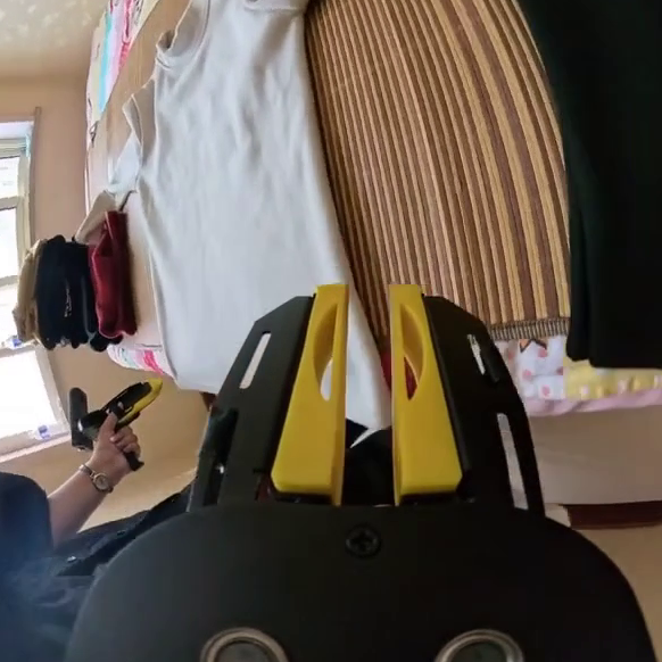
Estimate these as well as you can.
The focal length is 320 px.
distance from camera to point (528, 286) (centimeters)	19
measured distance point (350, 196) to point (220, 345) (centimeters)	32
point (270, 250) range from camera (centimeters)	34
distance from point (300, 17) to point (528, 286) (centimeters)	36
